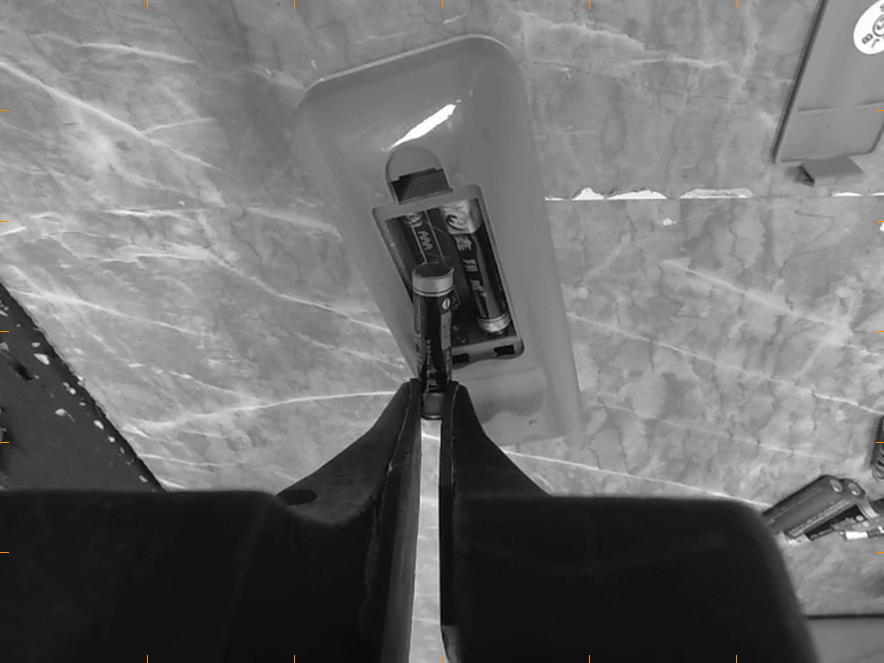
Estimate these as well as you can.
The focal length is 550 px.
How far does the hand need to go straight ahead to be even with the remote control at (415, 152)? That'd be 16 millimeters.
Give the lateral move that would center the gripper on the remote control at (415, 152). It comes to 2 millimeters to the left.
